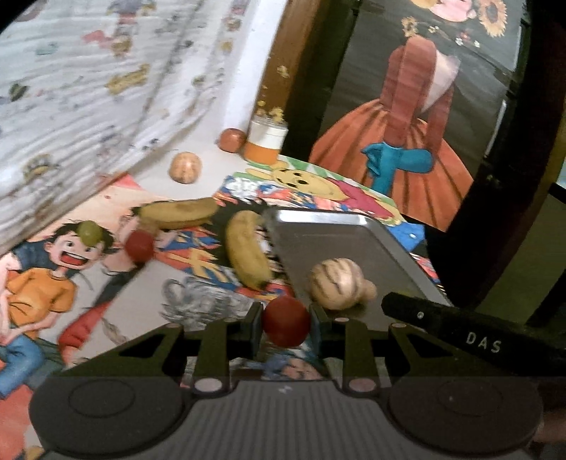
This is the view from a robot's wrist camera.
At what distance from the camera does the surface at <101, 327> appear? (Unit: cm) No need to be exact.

15

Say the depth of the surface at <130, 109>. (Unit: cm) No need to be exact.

24

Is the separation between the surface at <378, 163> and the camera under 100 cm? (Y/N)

Y.

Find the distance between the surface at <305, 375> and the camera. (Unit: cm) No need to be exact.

18

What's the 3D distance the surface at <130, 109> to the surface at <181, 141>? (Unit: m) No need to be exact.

0.22

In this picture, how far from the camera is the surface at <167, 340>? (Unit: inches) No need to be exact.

3

